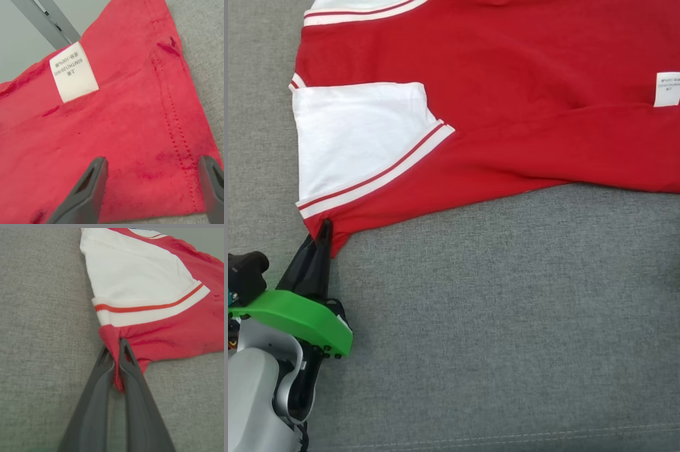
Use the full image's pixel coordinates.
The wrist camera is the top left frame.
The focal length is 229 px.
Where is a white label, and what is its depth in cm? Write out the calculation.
Position in the image: (74, 72)
Endpoints: (63, 50), (81, 96)
Size in pixels = sqrt((81 - 63)**2 + (96 - 50)**2) = 49 px
Real size ~ 3.2 cm
Distance = focal length * real size / size in pixels = 229 * 3.2 / 49 = 15.0 cm
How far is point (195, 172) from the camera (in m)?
0.102
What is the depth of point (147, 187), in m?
0.108
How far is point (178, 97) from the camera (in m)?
0.122
